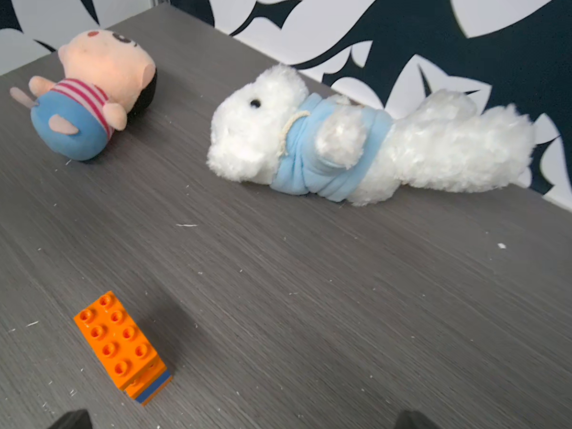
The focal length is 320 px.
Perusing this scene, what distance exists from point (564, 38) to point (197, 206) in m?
0.41

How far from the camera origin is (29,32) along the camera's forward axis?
541 mm

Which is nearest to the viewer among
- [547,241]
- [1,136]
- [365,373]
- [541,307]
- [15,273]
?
[365,373]

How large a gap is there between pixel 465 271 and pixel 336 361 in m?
0.17

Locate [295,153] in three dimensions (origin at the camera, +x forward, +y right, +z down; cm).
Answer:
(32.7, 0.7, -5.5)

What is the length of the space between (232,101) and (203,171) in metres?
0.10

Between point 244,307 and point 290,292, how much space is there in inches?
1.88

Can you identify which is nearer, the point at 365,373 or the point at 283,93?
the point at 365,373

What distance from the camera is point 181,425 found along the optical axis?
240 millimetres

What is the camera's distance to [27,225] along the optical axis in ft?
1.11

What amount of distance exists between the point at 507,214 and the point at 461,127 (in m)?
0.17

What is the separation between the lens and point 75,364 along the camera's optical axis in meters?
0.26

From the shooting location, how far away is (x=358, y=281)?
0.33 metres

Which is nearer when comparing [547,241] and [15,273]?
[15,273]

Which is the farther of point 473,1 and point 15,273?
point 473,1

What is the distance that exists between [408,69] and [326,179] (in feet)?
0.80

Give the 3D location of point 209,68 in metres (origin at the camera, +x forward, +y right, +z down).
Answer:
(0.573, -0.138, -0.236)

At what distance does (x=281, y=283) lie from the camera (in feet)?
1.06

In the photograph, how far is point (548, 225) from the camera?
1.340ft

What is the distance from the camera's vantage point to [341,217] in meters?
0.38

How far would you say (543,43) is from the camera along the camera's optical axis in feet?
1.25

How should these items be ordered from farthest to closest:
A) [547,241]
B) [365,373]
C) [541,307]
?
1. [547,241]
2. [541,307]
3. [365,373]

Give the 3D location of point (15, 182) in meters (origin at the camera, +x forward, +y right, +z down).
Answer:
(0.374, -0.339, -0.037)
